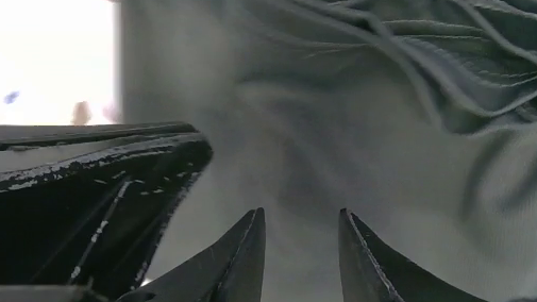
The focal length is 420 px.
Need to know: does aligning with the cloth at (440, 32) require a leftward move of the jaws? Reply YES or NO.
NO
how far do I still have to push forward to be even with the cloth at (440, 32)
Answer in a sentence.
Depth-wise, along the approach, the cloth at (440, 32) lies in front of the fingers by 4.4 centimetres.
